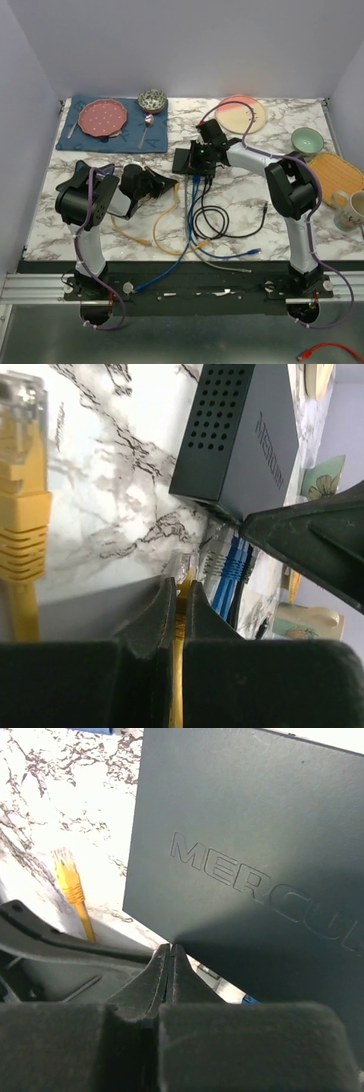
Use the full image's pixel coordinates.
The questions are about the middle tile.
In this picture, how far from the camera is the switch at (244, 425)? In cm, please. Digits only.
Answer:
13
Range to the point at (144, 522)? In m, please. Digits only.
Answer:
0.13
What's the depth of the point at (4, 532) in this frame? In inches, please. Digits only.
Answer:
3
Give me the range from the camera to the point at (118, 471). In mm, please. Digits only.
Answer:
104
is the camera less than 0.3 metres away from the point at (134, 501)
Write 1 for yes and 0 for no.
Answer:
1
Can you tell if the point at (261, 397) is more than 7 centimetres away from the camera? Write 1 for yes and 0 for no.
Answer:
1
